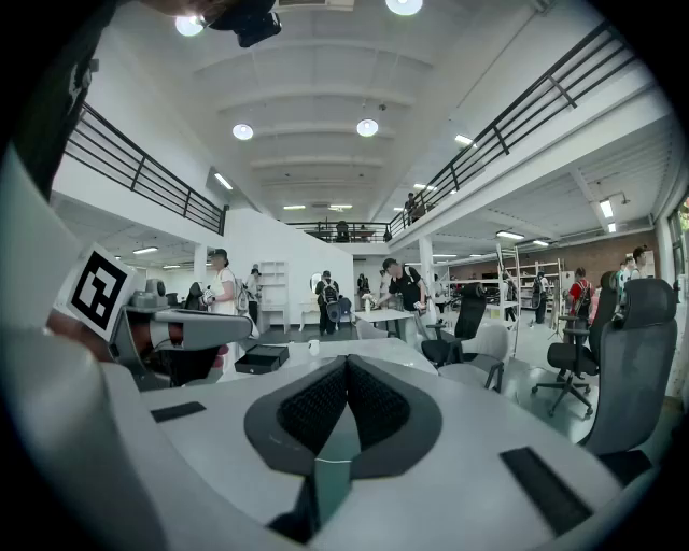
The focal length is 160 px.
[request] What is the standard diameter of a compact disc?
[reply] A standard compact disc is 120 millimetres in diameter.
[request] Which one is deeper in the image, pixel x=459, y=369 or pixel x=349, y=248?
[reply] pixel x=349, y=248
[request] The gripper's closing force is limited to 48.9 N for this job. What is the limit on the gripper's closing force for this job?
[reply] The gripper's closing force is limited to 48.9 N.
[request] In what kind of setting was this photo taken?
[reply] A large indoor hall with an upper level
[request] Is the black box at x=262, y=358 nearer than 36 cm to the camera or not? (yes/no)
[reply] no
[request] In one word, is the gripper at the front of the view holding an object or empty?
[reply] Empty
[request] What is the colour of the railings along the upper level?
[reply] Black
